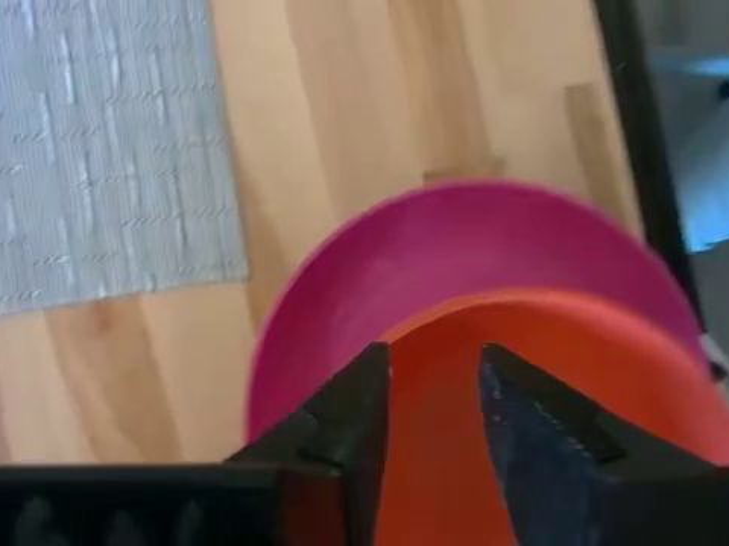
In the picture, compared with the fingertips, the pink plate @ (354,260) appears higher.
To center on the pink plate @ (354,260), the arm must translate left.
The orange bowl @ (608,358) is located 14 cm from the end effector's fingertips.
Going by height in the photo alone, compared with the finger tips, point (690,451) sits lower.
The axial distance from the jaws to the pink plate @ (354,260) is 10 cm.
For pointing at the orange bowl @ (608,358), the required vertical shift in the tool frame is down.
